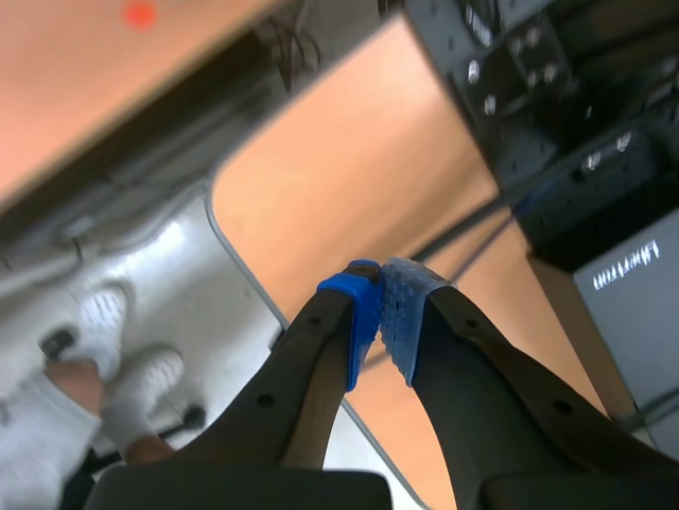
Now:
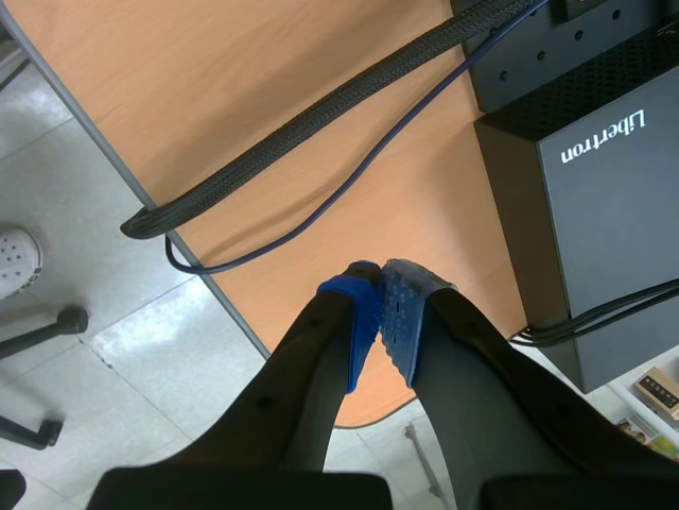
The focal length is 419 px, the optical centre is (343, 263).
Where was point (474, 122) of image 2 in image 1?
[526, 257]
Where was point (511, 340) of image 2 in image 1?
hidden
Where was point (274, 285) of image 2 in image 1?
[379, 388]
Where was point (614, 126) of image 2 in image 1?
[634, 258]
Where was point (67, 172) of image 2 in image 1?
[196, 292]
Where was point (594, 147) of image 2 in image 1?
[620, 276]
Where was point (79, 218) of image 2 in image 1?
[203, 329]
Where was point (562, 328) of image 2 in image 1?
[635, 421]
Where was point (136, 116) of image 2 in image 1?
[285, 276]
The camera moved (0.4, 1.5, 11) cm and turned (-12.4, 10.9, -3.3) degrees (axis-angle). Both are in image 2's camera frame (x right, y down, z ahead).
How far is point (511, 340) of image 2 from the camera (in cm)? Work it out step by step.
In image 1: hidden, so can't triangulate
Estimated depth ≈ 42.4 cm
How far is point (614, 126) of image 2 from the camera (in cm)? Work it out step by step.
In image 1: (634, 258)
Lens distortion: small
Without the rotation = (634, 258) rotated by (12.4, -10.9, 3.3) degrees = (535, 184)
Shift in x = 535 - 614 = -79 px
Pixels from centre = 535 - 343 = 192 px
Depth = (focal length × move right - pixels from centre × move ahead) / shift = (419 × 0.4 - 192 × 11) / (-79) = (167.6 - 2112) / (-79) = -1944.4 / (-79) = 24.6 cm
